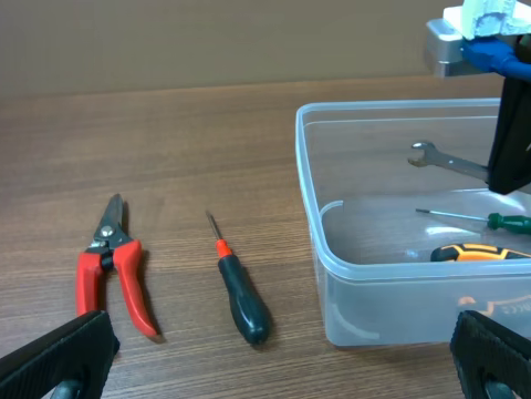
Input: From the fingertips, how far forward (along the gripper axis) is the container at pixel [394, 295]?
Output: 0.079 m
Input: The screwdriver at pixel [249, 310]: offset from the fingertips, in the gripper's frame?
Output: 0.025 m left, then 0.107 m down, then 0.120 m forward
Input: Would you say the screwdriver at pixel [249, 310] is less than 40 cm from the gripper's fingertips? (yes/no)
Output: yes
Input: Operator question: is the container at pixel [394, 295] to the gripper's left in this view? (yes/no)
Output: no
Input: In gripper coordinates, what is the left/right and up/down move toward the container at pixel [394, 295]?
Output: 0.058 m right, then 0.057 m down
